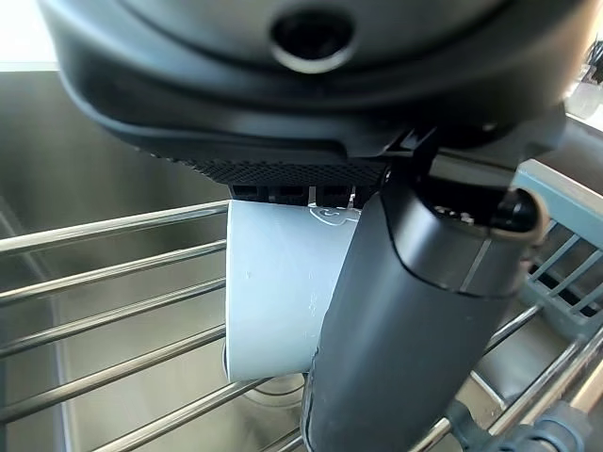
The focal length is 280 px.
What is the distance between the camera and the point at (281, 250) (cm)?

9.8 centimetres

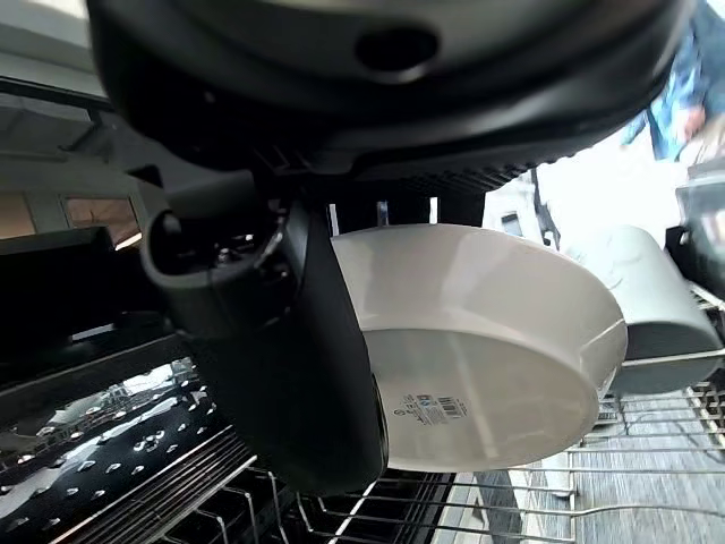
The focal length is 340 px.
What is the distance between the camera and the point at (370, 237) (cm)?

11.2 centimetres

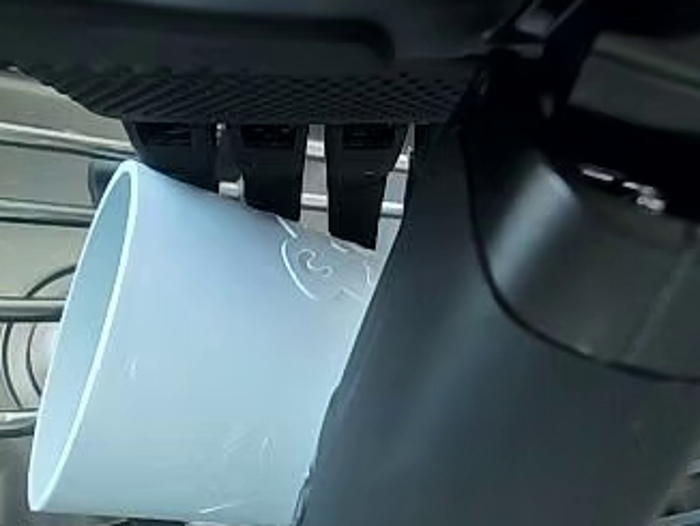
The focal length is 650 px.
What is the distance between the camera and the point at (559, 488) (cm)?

6.7 centimetres

